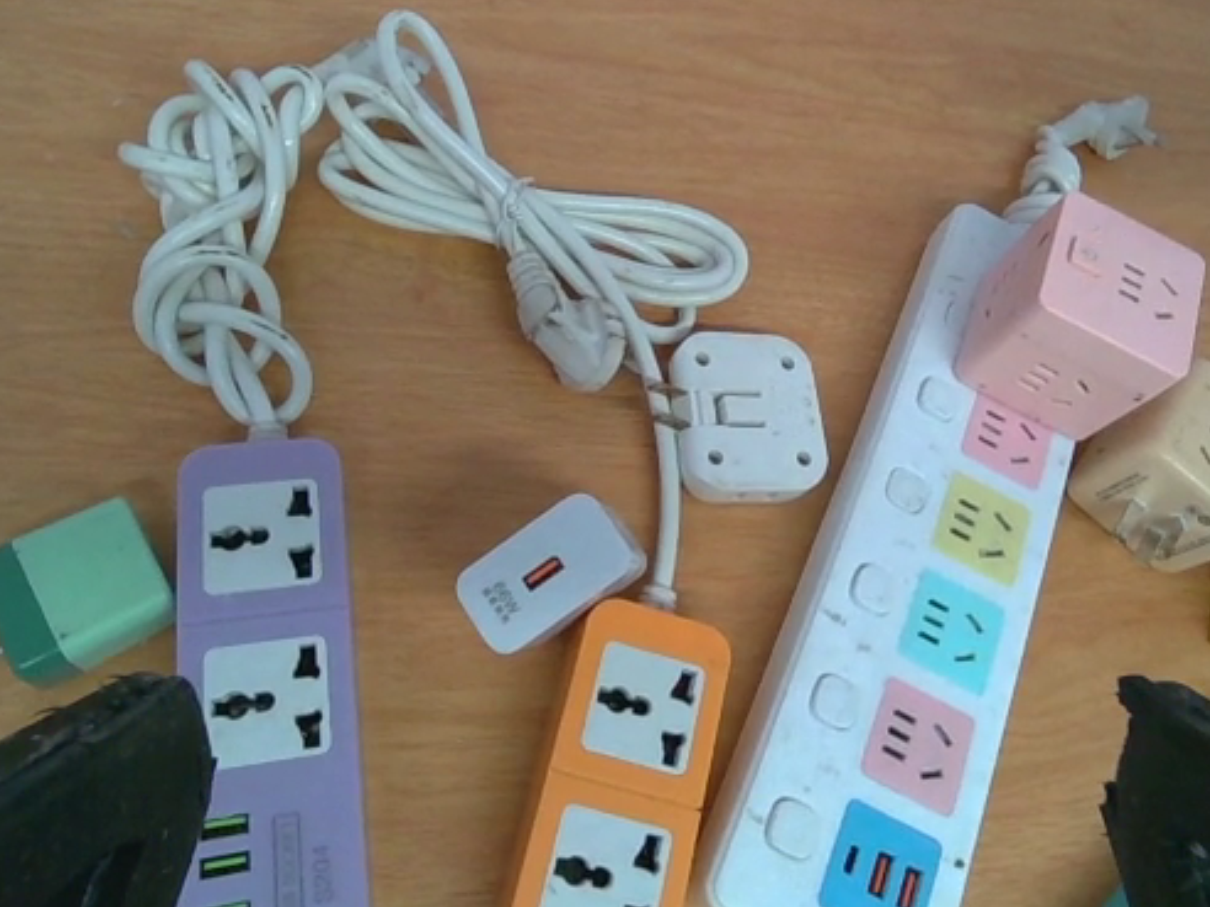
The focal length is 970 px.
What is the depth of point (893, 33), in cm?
49.7
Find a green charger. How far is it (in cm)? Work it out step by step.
Pixel: (77, 591)
Opposite edges: (19, 536), (79, 671)
Size in the image = √((79 - 19)² + (671 - 536)²) = 148 px
True size ≈ 4.4 cm
Depth = focal length · true size / size in the image = 970 · 4.4 / 148 = 28.8 cm
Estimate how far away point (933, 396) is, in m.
0.371
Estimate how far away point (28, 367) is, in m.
0.327
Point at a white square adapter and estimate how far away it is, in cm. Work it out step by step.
Pixel: (574, 559)
Opposite edges: (475, 622), (623, 524)
Size in the image = √((623 - 475)² + (622 - 524)²) = 178 px
True size ≈ 5.2 cm
Depth = focal length · true size / size in the image = 970 · 5.2 / 178 = 28.3 cm
